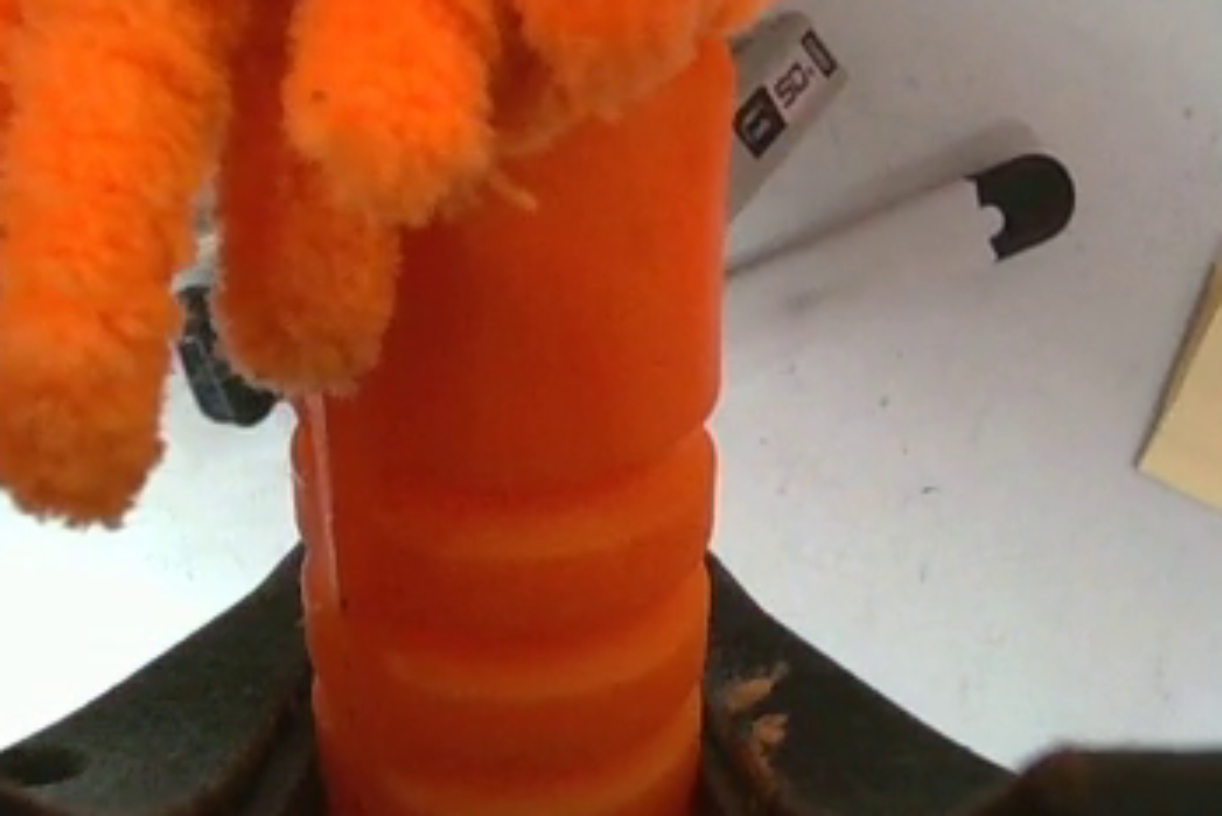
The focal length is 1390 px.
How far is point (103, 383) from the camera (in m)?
0.059
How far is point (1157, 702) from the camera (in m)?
0.471
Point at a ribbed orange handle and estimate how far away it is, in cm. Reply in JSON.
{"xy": [509, 495], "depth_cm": 7.6}
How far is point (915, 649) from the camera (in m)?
0.438
